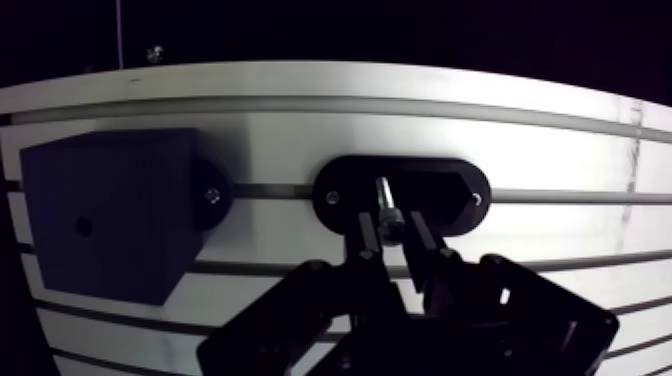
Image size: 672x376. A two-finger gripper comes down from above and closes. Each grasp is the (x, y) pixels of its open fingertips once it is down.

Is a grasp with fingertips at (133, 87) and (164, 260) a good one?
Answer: No

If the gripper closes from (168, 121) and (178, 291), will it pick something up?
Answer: Yes

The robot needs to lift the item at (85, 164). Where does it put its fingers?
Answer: [[146, 121], [182, 290]]

